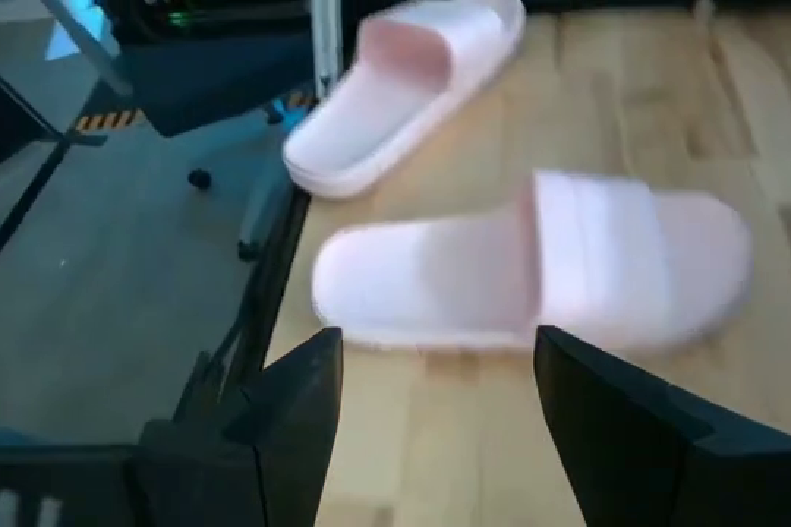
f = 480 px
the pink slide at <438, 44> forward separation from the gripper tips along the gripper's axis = 29cm
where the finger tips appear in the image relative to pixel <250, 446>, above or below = above
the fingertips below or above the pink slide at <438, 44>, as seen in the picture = below
